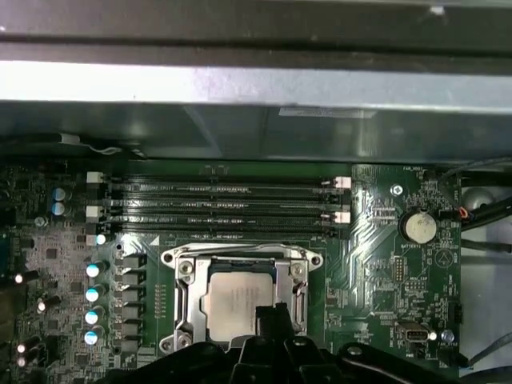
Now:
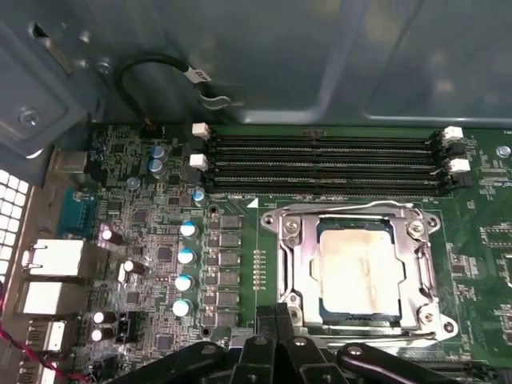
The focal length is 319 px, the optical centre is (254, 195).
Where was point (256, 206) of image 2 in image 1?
[157, 243]
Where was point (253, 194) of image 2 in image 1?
[154, 232]
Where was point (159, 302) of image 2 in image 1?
[76, 327]
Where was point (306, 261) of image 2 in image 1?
[197, 297]
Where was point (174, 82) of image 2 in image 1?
[54, 144]
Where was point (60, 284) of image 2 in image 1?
out of view
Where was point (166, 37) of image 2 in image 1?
[22, 127]
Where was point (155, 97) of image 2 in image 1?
[42, 149]
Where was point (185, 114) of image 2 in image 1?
[84, 152]
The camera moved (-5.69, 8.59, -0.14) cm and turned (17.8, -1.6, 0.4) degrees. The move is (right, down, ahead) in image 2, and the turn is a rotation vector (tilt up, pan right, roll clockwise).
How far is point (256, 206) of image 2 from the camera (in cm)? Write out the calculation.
Same point in image 1: (157, 243)
Lens distortion: small
Corrected for the turn = (157, 243) rotated by (-17.8, 1.6, -0.4) degrees = (158, 353)
Shift in y = 353 - 206 = 147 px
Pixels from centre = 353 - 195 = 158 px
Depth = (focal length * move down - pixels from centre * move ahead) / shift = (319 * 8.59 - 158 * (-0.14)) / 147 = (2740.21 - (-22.12)) / 147 = 2762.33 / 147 = 18.8 cm
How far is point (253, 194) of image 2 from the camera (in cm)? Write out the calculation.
Same point in image 1: (154, 232)
Lens distortion: small
Corrected for the turn = (154, 232) rotated by (-17.8, 1.6, -0.4) degrees = (156, 340)
Shift in y = 340 - 194 = 146 px
Pixels from centre = 340 - 195 = 145 px
Depth = (focal length * move down - pixels from centre * move ahead) / shift = (319 * 8.59 - 145 * (-0.14)) / 146 = (2740.21 - (-20.3)) / 146 = 2760.51 / 146 = 18.9 cm
